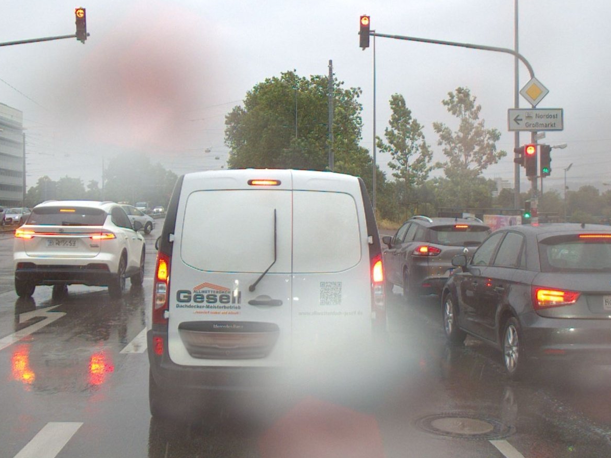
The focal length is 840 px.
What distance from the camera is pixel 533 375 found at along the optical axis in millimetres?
7466

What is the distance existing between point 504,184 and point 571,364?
16684 mm

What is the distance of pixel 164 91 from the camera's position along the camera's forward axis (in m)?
5.73

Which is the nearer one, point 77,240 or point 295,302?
point 295,302

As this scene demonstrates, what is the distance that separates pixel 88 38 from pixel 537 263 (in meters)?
17.6

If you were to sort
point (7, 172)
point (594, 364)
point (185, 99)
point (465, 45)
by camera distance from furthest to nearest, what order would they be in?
point (465, 45) > point (7, 172) > point (594, 364) > point (185, 99)

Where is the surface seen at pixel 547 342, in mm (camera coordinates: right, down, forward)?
(2097, 935, 7341)

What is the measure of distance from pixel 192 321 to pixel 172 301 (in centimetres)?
18

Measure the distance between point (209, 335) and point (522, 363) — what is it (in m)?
3.46

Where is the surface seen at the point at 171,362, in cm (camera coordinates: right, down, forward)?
(-91, 87, 570)

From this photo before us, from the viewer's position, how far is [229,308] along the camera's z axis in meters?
5.75

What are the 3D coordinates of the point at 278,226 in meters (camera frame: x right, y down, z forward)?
(-0.19, -0.02, 5.77)

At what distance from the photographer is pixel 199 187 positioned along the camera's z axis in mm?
5824

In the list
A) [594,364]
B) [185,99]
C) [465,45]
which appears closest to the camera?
[185,99]

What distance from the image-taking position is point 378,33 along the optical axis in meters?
23.1

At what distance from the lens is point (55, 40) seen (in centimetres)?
2269

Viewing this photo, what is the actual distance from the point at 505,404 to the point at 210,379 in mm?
2991

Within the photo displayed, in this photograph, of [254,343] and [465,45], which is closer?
[254,343]

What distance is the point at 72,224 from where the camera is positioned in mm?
14089

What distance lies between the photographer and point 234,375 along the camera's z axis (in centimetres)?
569

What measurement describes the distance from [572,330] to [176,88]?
13.0ft

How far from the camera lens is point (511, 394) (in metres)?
7.45

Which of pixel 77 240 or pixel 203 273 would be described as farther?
pixel 77 240
